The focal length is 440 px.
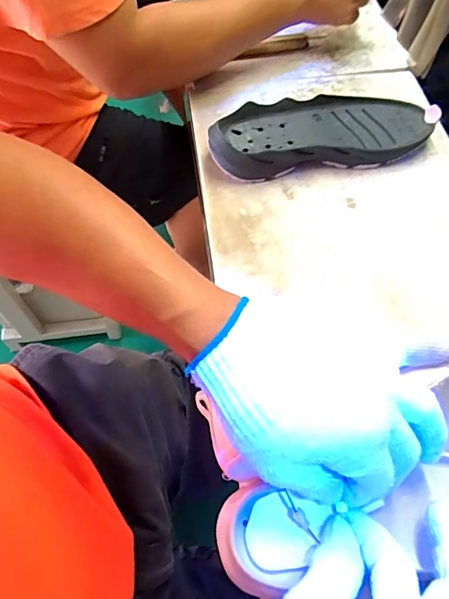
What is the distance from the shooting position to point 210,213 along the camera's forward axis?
46.0cm

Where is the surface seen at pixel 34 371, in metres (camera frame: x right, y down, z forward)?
(-0.208, 0.079, 0.479)

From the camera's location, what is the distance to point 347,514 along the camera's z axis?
0.294m

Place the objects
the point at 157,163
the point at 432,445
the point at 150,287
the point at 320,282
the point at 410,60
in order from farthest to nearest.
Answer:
1. the point at 157,163
2. the point at 410,60
3. the point at 320,282
4. the point at 432,445
5. the point at 150,287

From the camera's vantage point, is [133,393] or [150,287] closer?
[150,287]

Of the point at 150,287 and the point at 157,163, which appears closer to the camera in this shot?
the point at 150,287

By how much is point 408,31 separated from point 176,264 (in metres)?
0.550

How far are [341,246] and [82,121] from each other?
0.473 meters

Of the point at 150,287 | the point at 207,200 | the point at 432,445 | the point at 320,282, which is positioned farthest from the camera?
the point at 207,200

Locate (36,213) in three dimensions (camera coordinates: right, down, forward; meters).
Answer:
(-0.119, -0.055, 0.277)

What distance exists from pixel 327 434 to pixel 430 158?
1.314ft

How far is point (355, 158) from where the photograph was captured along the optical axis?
19.02 inches

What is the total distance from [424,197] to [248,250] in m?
0.208

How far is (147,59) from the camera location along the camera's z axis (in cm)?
48.9

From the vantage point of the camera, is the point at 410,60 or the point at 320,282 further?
the point at 410,60

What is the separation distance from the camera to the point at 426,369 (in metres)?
0.300

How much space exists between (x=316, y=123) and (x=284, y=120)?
0.122ft

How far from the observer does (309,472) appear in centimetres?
25.7

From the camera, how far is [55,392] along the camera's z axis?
0.464 meters

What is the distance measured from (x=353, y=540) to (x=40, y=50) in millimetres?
626

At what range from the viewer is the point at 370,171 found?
19.51 inches

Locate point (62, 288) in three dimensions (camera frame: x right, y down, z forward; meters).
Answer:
(-0.114, -0.008, 0.307)

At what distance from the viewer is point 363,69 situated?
587mm
